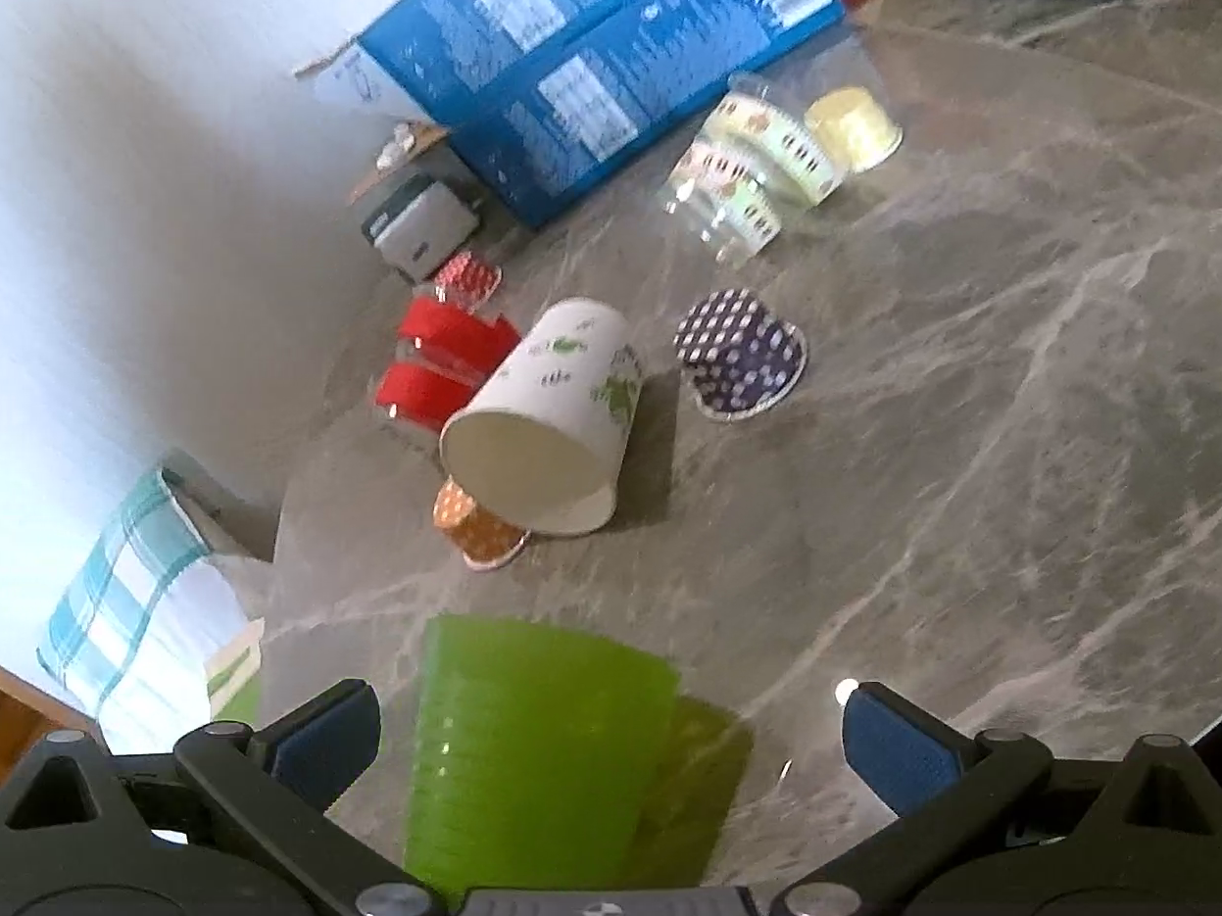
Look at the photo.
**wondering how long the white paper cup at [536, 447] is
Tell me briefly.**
I'd guess 8.8cm.

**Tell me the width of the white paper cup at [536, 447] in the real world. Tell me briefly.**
Around 6.0cm, I'd say.

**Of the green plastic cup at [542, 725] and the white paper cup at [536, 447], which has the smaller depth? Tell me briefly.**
Looks like the green plastic cup.

